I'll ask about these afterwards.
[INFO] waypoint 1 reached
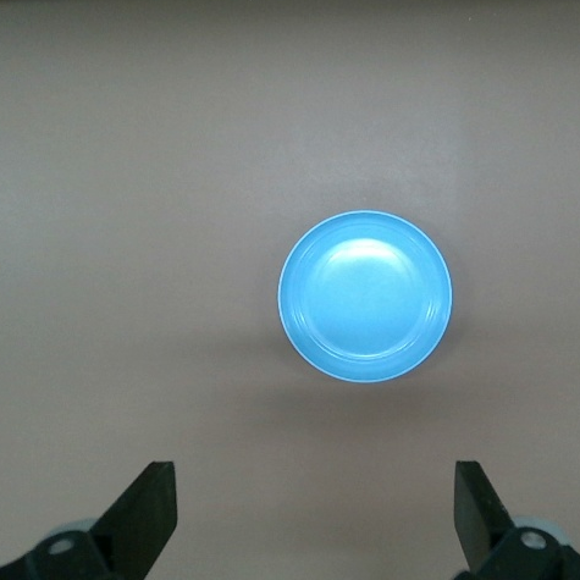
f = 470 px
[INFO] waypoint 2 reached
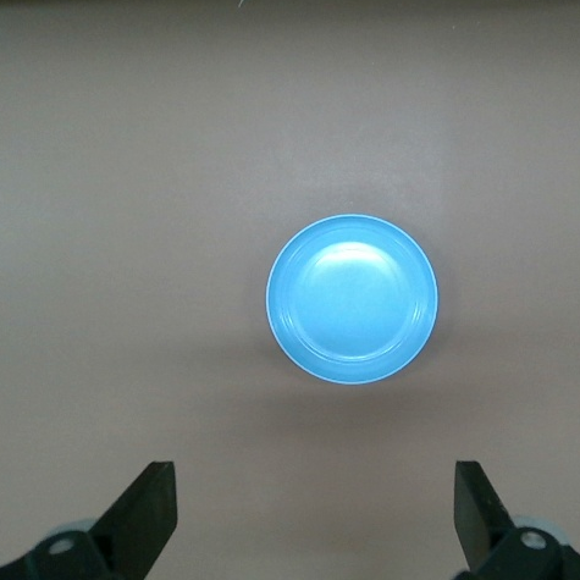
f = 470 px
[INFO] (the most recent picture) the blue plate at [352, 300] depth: 22.3 in
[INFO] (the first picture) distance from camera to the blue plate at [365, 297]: 22.0 in
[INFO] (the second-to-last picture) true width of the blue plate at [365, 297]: 7.9 in
